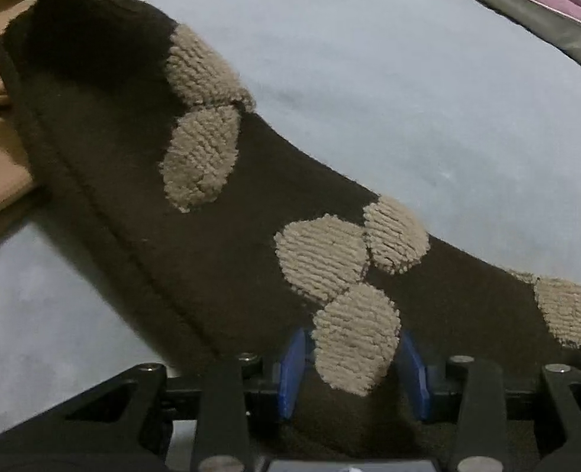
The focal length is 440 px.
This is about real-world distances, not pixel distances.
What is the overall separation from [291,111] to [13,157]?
0.571 feet

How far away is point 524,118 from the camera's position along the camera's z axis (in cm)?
39.2

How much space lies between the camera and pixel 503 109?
1.270ft

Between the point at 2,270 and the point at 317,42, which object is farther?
the point at 317,42

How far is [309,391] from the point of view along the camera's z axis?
14.4 centimetres

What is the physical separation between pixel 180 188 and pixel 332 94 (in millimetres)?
168

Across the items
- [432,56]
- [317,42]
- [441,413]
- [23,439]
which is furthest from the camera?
[432,56]

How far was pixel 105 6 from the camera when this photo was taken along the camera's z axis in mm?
159

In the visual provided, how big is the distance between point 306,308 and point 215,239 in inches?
1.79

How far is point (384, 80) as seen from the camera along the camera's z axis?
348 mm

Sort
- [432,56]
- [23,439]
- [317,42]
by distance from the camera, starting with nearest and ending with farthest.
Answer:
[23,439] < [317,42] < [432,56]

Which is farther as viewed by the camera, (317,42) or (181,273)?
(317,42)

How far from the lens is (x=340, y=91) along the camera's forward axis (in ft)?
1.026

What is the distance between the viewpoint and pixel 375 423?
0.466 ft

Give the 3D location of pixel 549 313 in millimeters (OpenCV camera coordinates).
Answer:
(128, 40, 190)

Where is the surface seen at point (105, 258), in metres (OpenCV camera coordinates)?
(-0.074, 0.009, 0.164)

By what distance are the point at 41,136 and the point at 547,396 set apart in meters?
0.201

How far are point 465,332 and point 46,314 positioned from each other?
0.173 metres

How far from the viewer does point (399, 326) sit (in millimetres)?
172

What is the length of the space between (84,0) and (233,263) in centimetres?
13.2

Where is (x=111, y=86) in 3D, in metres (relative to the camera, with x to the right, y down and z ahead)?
(-0.080, -0.064, 0.173)

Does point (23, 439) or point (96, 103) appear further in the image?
point (96, 103)

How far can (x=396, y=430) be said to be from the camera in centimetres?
14.2
